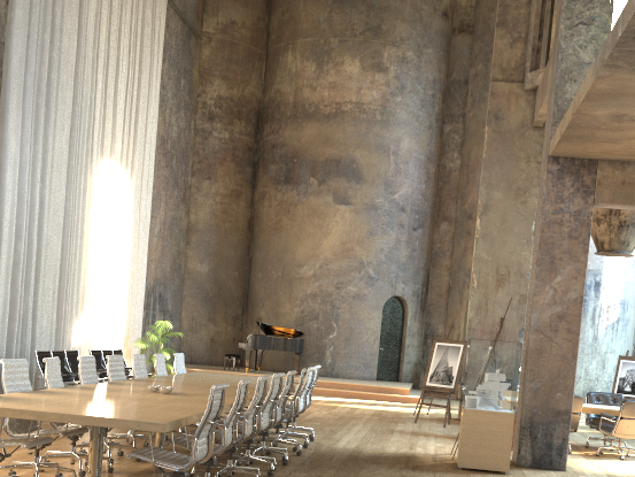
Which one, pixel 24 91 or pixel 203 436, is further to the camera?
pixel 24 91

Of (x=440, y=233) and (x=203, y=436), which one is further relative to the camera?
(x=440, y=233)

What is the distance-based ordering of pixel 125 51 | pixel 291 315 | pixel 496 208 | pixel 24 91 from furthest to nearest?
pixel 291 315 → pixel 125 51 → pixel 496 208 → pixel 24 91

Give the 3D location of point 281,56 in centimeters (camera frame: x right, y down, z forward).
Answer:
(-94, -471, 2793)

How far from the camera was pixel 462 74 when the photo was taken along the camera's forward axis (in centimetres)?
2851

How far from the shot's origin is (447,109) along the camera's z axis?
2845 cm

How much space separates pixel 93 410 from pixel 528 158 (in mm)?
14003

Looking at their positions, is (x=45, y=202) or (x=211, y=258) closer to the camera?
(x=45, y=202)

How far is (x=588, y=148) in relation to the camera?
12061 mm

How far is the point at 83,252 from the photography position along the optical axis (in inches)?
743

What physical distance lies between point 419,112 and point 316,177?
3.26 m

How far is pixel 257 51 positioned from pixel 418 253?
707cm

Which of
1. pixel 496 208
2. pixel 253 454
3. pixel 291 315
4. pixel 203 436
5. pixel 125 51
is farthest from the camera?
pixel 291 315

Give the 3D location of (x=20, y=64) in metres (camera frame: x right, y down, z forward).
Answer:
(-4.53, -2.59, 16.07)

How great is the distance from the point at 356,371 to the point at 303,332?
172cm

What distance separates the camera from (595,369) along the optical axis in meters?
25.7

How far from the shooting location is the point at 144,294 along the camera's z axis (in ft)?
75.7

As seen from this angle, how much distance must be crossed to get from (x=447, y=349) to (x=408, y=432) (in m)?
2.56

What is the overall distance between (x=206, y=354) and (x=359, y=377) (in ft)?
14.1

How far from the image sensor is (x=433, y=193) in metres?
27.9

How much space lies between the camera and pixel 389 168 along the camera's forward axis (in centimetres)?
2681

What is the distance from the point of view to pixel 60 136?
1770 cm

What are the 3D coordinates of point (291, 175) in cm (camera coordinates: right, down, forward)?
(-69, -161, 2713)
